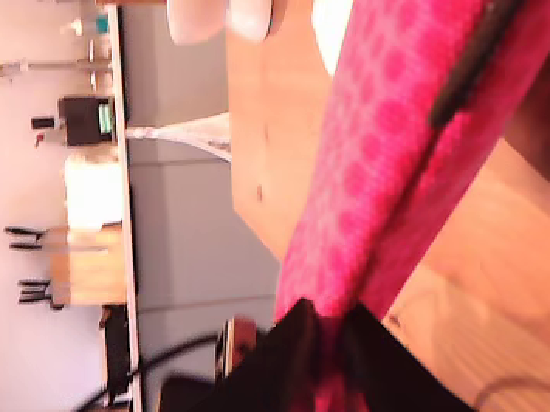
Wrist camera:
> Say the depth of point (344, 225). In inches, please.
Close to 5 in.
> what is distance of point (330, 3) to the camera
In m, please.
Close to 0.48 m.
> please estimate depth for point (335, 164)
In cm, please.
12 cm from the camera.
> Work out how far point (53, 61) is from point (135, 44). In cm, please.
Roughly 51 cm.
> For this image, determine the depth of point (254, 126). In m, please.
Depth: 0.80 m.
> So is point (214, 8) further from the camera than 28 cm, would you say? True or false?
True.
